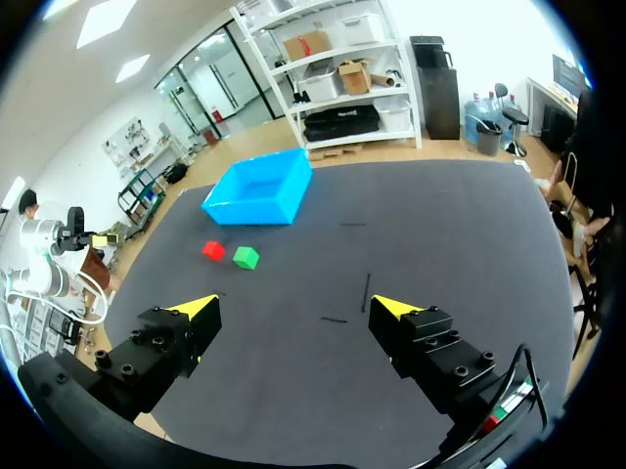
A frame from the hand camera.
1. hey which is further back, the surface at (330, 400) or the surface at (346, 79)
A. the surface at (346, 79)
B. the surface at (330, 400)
A
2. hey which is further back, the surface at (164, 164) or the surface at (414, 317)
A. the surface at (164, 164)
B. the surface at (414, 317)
A
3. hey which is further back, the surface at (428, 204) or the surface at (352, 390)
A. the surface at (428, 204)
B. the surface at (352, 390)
A
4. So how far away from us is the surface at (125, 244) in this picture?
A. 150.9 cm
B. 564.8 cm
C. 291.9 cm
C
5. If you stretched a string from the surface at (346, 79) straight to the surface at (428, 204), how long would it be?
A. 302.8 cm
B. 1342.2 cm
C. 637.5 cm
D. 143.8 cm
D
